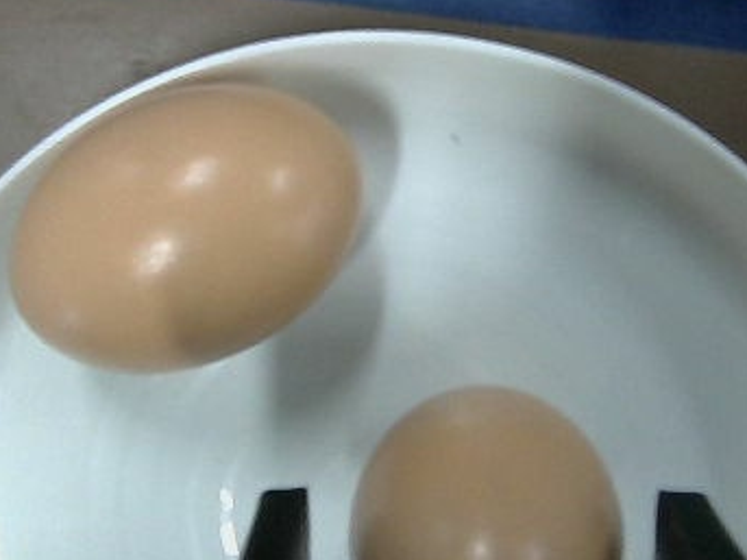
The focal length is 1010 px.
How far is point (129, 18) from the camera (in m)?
0.18
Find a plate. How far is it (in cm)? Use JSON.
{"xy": [567, 247], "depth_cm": 17.9}
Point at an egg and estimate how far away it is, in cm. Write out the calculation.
Location: (190, 221)
Opposite edges: (18, 226), (356, 226)
Apparent span = 356 - 18 = 338 px
Real span ~ 5.3 cm
Depth = focal length * real span / apparent span = 1010 * 5.3 / 338 = 15.8 cm
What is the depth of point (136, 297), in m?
0.15
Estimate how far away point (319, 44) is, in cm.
16.3
